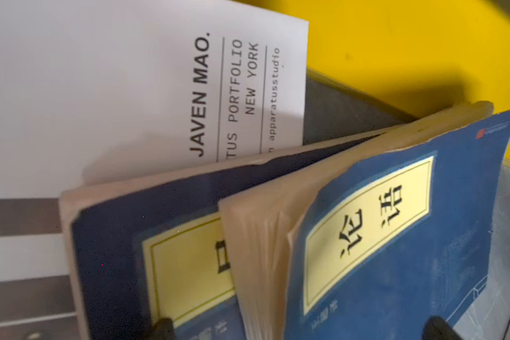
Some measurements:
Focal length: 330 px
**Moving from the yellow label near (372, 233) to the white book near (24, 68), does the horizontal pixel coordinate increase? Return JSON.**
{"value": "no"}

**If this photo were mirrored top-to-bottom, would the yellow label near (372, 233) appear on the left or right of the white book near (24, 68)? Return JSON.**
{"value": "right"}

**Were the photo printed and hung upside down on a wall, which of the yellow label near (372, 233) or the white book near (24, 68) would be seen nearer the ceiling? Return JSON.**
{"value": "the yellow label"}

